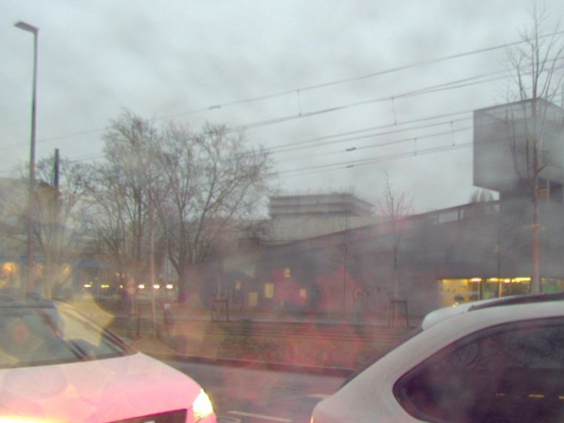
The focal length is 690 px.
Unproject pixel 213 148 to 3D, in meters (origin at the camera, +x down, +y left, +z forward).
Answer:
(-6.85, 7.57, 80.20)

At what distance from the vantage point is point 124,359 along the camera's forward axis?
516 cm

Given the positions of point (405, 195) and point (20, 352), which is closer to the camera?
point (20, 352)

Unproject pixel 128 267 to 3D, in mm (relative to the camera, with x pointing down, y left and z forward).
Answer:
(4848, 13378, 61647)

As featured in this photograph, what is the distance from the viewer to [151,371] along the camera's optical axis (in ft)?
16.3

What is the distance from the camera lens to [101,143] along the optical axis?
79610 mm

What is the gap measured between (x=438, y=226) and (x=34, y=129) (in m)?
31.7

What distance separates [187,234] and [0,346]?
7050cm

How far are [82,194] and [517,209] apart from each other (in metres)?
50.9

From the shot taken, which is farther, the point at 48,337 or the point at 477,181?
the point at 477,181

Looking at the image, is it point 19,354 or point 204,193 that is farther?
point 204,193

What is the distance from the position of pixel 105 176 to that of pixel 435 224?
108 ft

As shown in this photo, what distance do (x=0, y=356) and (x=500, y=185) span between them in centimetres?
4132

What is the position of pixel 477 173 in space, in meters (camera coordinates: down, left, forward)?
(-2.44, -12.82, 44.69)

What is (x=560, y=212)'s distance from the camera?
142ft

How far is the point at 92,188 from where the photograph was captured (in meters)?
79.2

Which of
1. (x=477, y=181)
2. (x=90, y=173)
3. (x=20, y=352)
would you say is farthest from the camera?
(x=90, y=173)

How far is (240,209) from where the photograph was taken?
7880cm

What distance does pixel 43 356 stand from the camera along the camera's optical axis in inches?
243

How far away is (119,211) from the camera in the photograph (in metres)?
68.4

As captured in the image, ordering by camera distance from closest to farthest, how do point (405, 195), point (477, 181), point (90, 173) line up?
point (405, 195), point (477, 181), point (90, 173)

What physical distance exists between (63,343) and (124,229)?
63.2 m

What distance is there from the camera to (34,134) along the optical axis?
2048 cm
